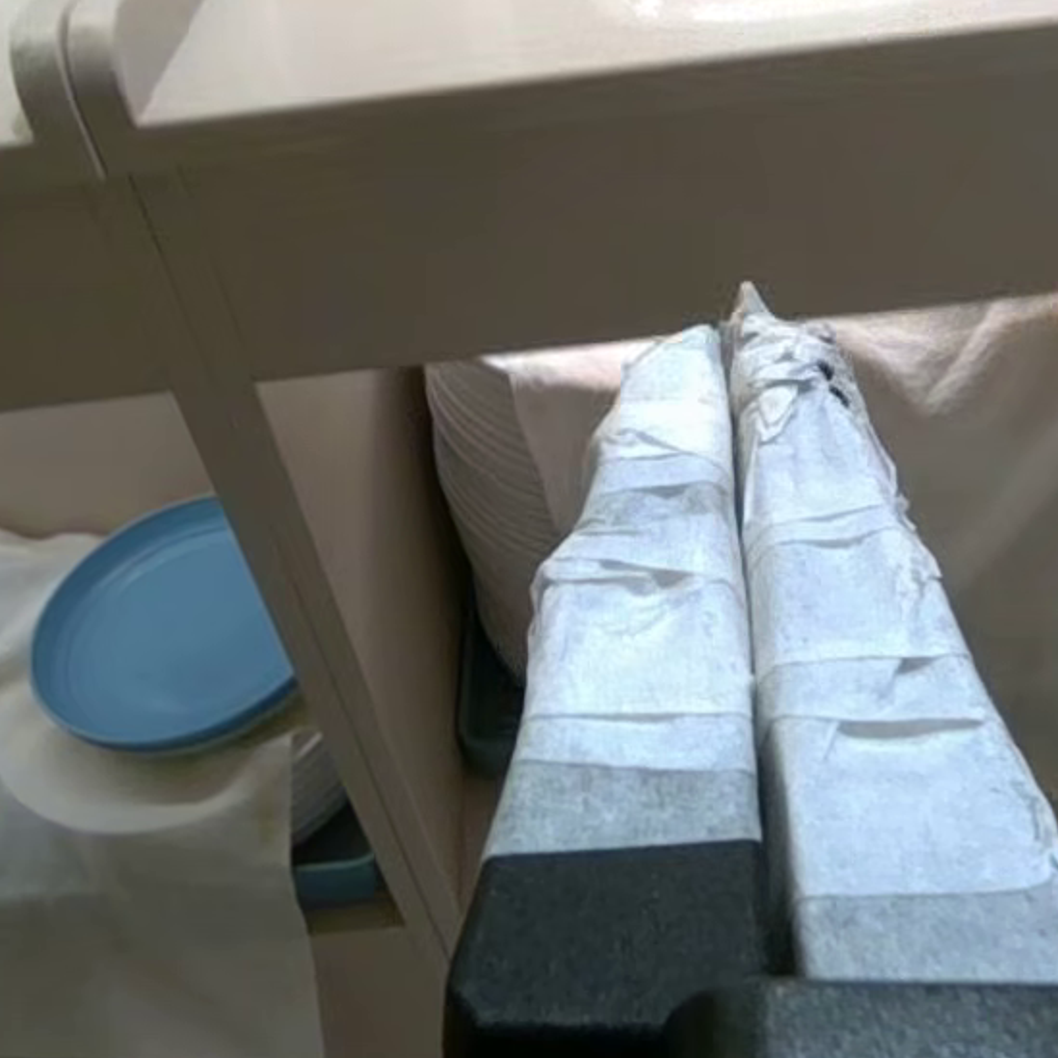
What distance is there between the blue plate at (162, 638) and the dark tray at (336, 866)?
Going straight from the blue plate at (162, 638) to the dark tray at (336, 866) covers 0.181 meters.
